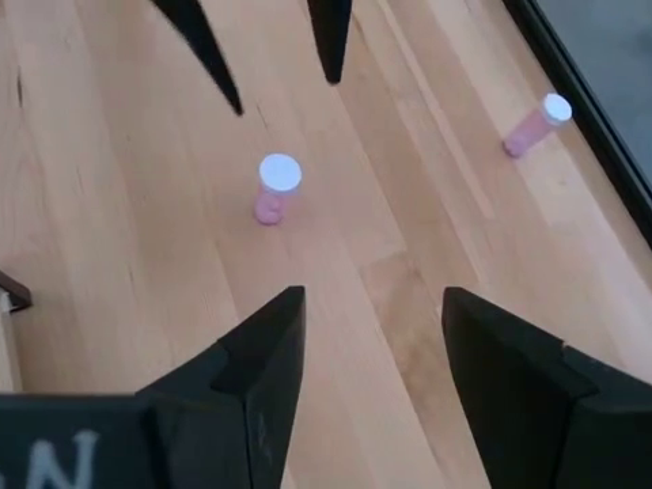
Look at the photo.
Exchanging the white cap at <280, 171> with the pink bottle at <552, 114>, does the white cap at <280, 171> travel toward the image's right or left side? Right
If the left half of the photo were blacked out, could you still see the pink bottle at <552, 114>? Yes
